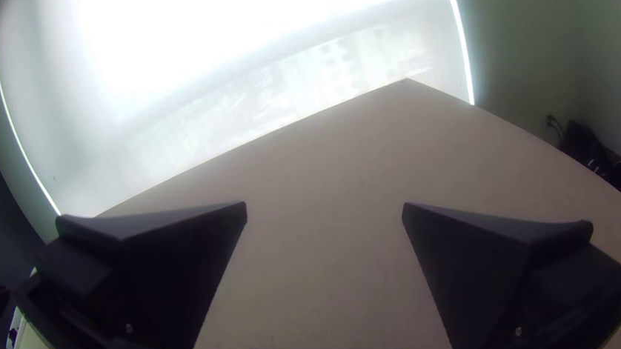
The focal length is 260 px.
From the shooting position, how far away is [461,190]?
0.22 meters

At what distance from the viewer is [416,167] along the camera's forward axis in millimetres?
280

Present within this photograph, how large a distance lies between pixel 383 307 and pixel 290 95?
616 millimetres

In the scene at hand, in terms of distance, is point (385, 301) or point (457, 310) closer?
point (457, 310)

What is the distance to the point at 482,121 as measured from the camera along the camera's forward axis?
29.1 cm

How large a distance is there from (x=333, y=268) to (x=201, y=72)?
629 mm

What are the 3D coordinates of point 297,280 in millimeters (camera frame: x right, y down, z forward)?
(-13, 98, 221)

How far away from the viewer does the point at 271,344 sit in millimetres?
172

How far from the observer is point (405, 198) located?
25.0cm

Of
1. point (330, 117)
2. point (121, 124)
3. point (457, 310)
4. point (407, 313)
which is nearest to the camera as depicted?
point (457, 310)

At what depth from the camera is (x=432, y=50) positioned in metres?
0.64

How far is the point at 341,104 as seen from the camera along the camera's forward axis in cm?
53.2

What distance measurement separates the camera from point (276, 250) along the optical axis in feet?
0.86

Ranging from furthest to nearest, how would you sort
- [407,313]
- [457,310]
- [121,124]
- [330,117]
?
[121,124]
[330,117]
[407,313]
[457,310]

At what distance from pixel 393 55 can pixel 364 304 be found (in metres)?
0.67

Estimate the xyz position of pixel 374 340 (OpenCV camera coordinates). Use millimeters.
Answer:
(42, 120, 149)

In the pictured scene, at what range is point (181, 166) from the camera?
2.446ft

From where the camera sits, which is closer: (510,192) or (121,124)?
(510,192)

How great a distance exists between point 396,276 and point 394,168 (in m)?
0.15

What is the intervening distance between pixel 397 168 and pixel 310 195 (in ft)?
0.37

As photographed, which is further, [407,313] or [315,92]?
[315,92]

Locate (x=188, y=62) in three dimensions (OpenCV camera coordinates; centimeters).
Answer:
(-34.5, -29.8, 59.8)

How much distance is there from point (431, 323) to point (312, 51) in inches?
25.80
